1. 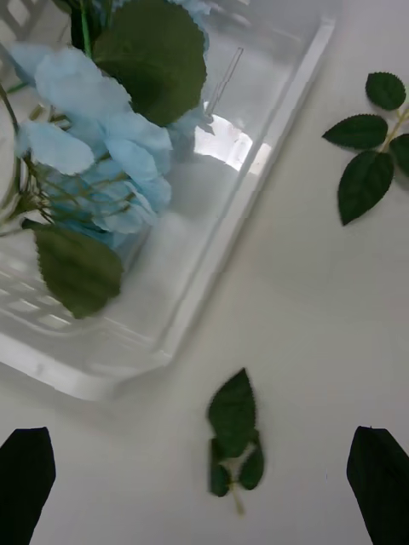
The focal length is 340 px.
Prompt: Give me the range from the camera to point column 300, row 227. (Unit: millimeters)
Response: Around 315 mm.

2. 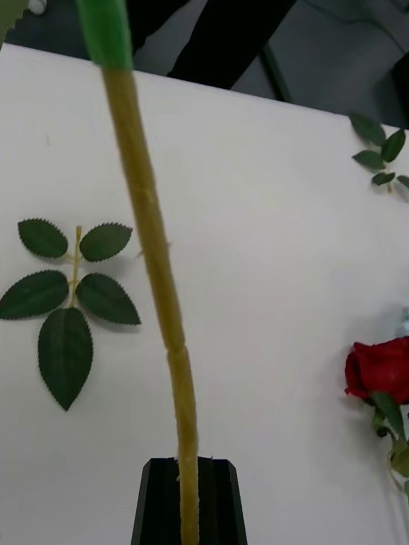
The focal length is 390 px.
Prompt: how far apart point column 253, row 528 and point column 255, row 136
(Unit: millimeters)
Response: Around 414 mm.

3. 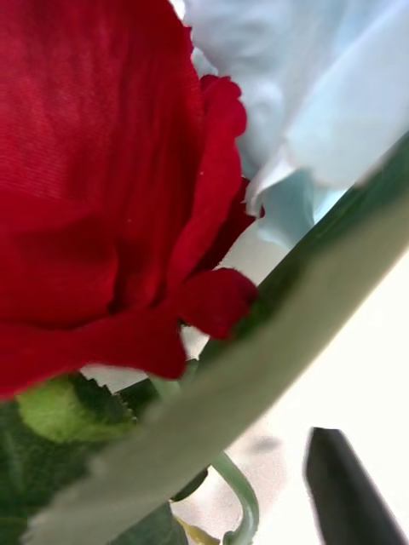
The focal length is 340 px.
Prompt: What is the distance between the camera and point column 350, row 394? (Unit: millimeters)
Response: Around 118 mm.

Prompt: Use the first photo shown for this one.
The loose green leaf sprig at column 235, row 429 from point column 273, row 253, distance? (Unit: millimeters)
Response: Around 161 mm.

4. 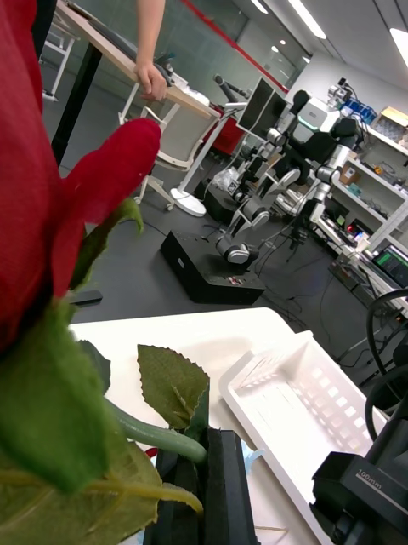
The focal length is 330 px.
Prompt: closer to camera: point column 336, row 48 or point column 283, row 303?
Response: Point column 283, row 303.

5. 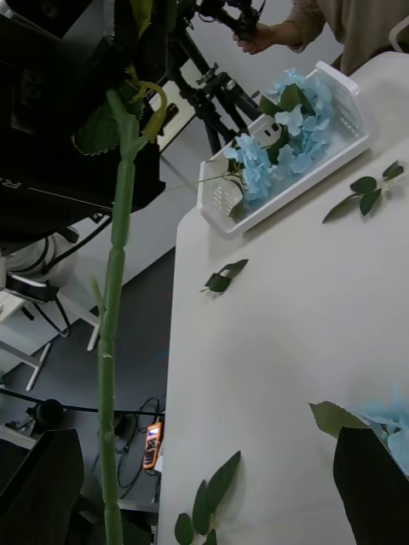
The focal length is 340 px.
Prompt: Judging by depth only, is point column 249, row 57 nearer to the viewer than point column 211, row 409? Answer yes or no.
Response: No.

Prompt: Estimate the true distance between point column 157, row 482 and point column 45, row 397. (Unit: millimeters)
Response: Around 1975 mm.

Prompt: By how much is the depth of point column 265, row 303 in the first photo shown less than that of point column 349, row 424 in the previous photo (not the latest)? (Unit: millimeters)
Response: 384 mm.

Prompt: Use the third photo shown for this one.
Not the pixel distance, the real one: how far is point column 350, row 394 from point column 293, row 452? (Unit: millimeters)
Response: Around 29 mm.

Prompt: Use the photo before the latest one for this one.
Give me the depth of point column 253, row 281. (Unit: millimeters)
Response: Around 2709 mm.

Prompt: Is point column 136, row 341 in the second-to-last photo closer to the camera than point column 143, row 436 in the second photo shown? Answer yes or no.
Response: No.

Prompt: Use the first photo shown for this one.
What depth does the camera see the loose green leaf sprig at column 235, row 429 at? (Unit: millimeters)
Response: Around 290 mm.

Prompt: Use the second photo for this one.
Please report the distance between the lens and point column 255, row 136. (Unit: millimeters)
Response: Around 485 mm.

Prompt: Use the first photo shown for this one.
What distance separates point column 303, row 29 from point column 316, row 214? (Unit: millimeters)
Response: Around 187 mm.

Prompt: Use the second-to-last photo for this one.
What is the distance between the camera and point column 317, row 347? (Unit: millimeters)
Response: Around 753 mm.

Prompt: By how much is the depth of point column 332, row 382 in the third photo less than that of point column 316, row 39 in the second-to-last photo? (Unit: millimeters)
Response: 5766 mm.

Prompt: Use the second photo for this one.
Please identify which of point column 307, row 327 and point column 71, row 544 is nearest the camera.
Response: Point column 71, row 544.

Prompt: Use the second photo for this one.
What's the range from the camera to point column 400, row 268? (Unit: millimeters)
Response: Around 523 mm.

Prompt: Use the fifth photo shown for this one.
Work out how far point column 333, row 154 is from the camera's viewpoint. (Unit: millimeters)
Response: Around 687 mm.

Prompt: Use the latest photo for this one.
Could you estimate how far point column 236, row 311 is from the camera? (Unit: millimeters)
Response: Around 617 mm.

